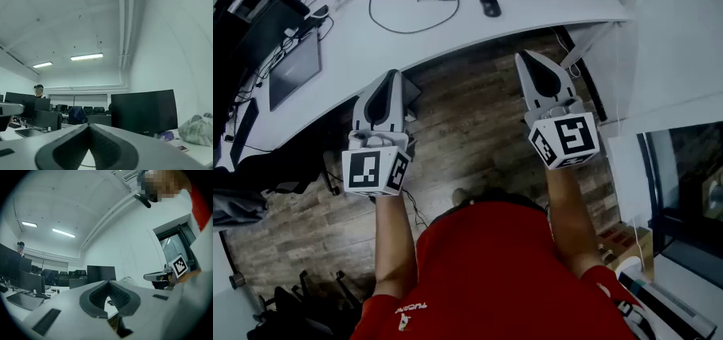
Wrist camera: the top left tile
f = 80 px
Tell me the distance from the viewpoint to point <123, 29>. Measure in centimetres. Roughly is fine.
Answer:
179 cm
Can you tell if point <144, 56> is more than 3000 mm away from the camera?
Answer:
no
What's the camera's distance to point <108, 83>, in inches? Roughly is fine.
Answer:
151 in
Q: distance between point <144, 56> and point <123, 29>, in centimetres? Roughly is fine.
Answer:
80 cm
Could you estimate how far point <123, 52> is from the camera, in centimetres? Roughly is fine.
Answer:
287 cm
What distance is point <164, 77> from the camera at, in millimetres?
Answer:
1233 mm
